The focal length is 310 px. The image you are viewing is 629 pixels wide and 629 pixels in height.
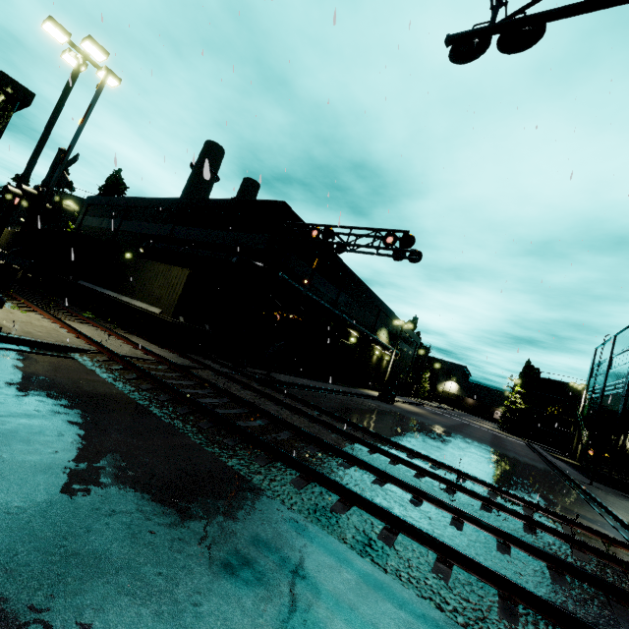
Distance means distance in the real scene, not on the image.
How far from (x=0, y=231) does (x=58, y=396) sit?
341 inches

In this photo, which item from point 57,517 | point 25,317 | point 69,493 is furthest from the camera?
point 25,317

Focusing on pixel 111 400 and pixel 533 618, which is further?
pixel 111 400

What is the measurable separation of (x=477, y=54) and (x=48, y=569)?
29.5 feet

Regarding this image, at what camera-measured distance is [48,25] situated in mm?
10656

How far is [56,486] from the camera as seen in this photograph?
3.61 m

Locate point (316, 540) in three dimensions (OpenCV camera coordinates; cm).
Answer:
(3, 310, 432)

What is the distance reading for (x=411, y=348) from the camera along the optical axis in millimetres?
55219

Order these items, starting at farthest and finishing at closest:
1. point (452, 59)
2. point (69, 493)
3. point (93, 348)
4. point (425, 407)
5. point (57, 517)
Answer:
point (425, 407), point (93, 348), point (452, 59), point (69, 493), point (57, 517)

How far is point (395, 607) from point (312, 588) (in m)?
1.01

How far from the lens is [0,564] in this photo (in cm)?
251

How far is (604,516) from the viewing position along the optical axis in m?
12.4

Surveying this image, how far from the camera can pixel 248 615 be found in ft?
9.22

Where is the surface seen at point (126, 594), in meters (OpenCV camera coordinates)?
(-1.57, 2.33, 2.62)

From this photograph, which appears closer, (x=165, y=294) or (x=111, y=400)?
(x=111, y=400)

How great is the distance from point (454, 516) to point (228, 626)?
205 inches

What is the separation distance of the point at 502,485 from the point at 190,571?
42.4 feet

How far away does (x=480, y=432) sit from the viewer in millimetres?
36156

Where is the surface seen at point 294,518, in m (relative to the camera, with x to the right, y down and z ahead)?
(-0.30, 3.02, 4.66)

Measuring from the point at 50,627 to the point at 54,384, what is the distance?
5822mm

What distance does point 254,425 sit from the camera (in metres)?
8.09

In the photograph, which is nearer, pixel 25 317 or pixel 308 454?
pixel 308 454

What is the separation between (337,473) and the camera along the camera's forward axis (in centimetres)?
668
